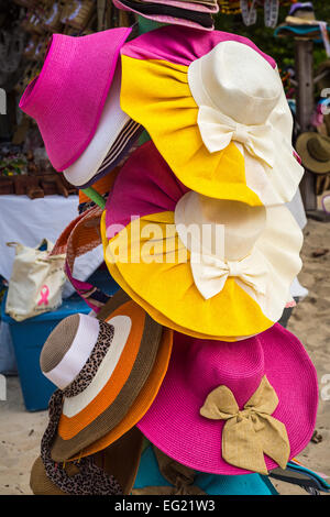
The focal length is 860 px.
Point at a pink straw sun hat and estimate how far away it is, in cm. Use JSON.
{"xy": [234, 403], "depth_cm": 180.6}
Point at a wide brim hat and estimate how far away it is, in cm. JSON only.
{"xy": [169, 256], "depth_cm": 176.4}
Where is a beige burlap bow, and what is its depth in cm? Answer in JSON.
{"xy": [249, 428], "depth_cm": 180.3}
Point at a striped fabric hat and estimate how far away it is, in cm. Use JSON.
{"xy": [102, 373], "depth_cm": 183.9}
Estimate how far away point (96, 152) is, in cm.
175.5
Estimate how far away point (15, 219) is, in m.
3.589
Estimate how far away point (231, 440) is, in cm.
179.0
